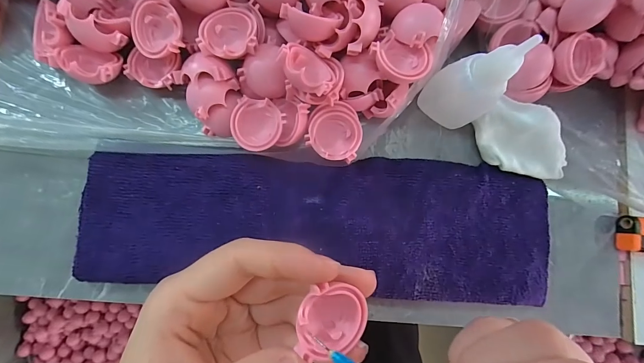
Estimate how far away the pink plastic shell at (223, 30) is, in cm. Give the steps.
Edge pixels: (196, 40), (257, 40)
Actual size ≈ 3.3 cm
Size in the image = 257 - 196 = 61 px
Focal length ≈ 310 px
Depth = focal length × actual size / size in the image = 310 × 3.3 / 61 = 16.8 cm
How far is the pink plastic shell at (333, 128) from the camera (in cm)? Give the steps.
Edge pixels: (337, 101), (337, 160)
Actual size ≈ 3.4 cm
Size in the image = 160 - 101 = 59 px
Depth = focal length × actual size / size in the image = 310 × 3.4 / 59 = 17.9 cm
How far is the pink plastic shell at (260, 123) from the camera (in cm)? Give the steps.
Edge pixels: (256, 99), (256, 151)
Actual size ≈ 3.0 cm
Size in the image = 151 - 99 = 52 px
Depth = focal length × actual size / size in the image = 310 × 3.0 / 52 = 17.9 cm
